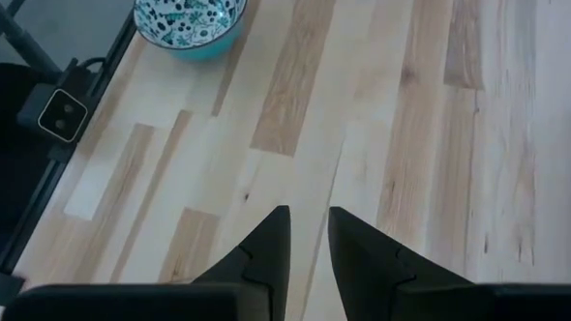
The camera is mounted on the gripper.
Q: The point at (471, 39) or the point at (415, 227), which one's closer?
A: the point at (415, 227)
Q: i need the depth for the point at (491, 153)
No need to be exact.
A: 12 inches
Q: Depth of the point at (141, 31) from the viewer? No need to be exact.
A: 12 inches
